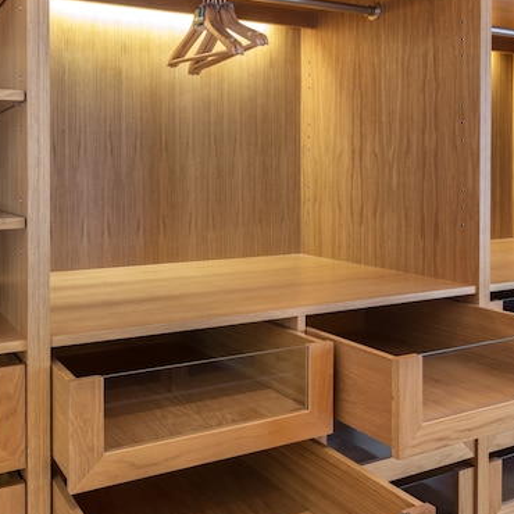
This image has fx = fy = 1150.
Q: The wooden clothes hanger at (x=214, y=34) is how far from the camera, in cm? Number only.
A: 318.3
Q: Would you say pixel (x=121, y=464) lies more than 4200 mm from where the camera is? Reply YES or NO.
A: NO
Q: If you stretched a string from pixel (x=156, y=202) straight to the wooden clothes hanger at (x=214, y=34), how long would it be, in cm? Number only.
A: 61.2
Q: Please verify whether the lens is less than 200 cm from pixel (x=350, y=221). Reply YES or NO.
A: NO
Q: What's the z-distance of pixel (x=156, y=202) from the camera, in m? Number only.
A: 3.564
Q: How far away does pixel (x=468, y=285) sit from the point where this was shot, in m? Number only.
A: 3.204
